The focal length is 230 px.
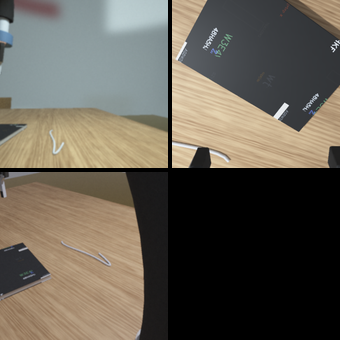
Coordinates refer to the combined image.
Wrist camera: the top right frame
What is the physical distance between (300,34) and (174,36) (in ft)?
0.629

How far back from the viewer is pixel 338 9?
0.329 m

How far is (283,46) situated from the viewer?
1.106ft

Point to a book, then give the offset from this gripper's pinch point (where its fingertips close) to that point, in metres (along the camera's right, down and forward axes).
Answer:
(268,56), offset (0.012, -0.083, 0.209)

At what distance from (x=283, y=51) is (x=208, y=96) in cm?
15.0

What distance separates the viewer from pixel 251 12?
0.320 metres

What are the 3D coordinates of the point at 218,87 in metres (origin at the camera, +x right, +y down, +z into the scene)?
(-0.062, 0.006, 0.384)

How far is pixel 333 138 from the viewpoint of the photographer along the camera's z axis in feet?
1.362

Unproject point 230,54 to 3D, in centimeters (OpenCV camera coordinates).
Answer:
(-3.9, -4.5, 34.5)

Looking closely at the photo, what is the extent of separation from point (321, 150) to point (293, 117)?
3.91 inches

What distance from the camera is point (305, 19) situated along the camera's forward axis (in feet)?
1.053

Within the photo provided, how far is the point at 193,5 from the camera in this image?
0.335 m

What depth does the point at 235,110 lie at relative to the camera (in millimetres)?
400

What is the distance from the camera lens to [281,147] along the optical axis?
0.427 metres
